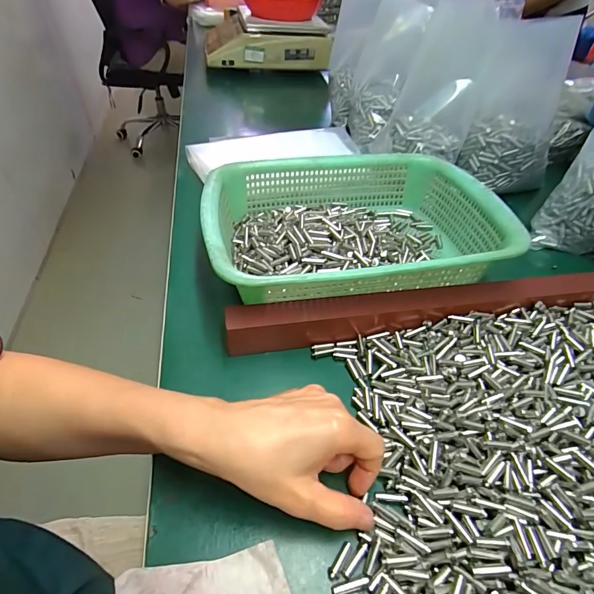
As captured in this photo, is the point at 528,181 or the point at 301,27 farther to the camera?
the point at 301,27

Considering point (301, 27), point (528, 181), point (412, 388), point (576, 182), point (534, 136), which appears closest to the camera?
point (412, 388)

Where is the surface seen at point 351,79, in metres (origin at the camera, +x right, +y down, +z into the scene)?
(0.101, -0.404, 0.690)

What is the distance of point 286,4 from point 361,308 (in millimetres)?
933

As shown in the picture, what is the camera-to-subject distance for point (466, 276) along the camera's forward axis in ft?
1.165

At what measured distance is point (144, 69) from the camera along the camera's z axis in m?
2.134

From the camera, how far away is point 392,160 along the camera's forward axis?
0.472 metres

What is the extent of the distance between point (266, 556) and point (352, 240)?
0.284 meters

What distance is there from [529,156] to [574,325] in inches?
11.21

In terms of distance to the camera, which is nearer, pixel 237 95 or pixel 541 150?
pixel 541 150

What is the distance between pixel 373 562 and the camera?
8.61 inches

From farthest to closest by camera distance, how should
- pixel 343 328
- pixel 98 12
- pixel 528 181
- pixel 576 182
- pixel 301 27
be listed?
pixel 98 12, pixel 301 27, pixel 528 181, pixel 576 182, pixel 343 328

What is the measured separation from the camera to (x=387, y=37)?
0.613 metres

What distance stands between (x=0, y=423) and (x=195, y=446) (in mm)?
143

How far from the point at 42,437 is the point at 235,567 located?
0.151 m

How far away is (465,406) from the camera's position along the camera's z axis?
282mm

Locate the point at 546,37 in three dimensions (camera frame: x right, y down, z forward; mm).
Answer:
(311, -322, 461)

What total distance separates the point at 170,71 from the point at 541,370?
2.501 meters

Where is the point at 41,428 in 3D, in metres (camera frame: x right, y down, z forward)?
(-0.168, 0.086, 0.244)

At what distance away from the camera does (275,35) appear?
0.928m

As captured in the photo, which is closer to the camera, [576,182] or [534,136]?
[576,182]

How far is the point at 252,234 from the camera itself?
392mm

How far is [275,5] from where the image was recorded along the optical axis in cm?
92.0
